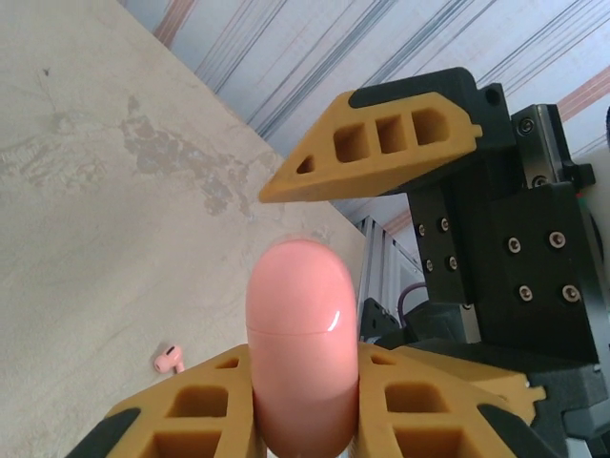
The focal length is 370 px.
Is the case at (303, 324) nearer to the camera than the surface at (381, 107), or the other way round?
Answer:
the case at (303, 324)
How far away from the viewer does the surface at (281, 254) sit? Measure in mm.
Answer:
69 millimeters
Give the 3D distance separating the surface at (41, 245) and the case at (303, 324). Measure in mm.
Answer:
290 millimeters
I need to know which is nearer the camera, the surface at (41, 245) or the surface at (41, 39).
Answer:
the surface at (41, 245)
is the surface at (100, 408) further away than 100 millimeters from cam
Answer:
yes
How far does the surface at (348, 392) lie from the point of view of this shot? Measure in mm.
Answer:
69 millimeters
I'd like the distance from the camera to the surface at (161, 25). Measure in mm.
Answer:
599 millimeters
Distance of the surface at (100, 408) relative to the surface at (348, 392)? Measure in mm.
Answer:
245 millimeters
